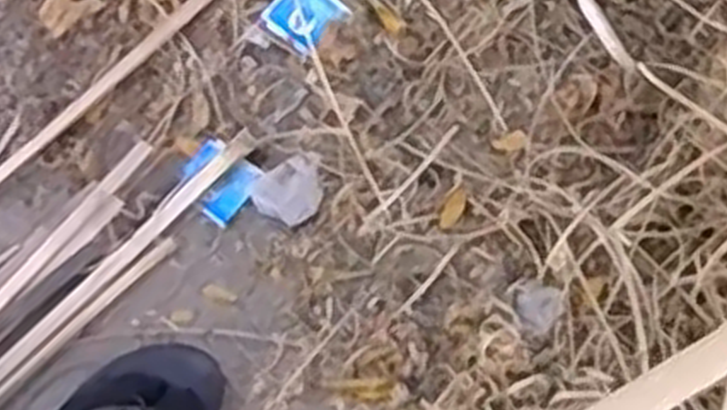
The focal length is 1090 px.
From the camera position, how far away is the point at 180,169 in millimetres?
968

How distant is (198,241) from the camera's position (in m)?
0.95

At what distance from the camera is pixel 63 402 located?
2.928ft

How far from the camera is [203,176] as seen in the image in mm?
966

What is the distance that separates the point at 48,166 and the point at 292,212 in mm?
218

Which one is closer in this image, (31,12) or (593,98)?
(593,98)

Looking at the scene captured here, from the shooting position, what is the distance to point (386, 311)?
2.977 ft

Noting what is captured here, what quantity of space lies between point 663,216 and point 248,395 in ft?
1.20

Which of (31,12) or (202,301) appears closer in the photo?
(202,301)

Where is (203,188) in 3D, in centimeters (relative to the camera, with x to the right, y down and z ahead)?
(-13.7, -1.4, 96.3)

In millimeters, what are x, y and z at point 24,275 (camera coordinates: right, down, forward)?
(-278, 58, 937)

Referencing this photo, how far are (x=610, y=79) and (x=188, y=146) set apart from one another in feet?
1.23

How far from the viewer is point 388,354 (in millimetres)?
892

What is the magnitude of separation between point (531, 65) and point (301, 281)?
275 millimetres

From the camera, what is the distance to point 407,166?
0.94 m

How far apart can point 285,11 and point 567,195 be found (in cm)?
30.7

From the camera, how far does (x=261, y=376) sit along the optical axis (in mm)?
894

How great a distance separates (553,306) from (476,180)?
0.13 metres

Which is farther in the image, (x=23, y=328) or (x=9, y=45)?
(x=9, y=45)

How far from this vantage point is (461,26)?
96.7cm

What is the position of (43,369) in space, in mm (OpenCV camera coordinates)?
(-254, 131, 907)
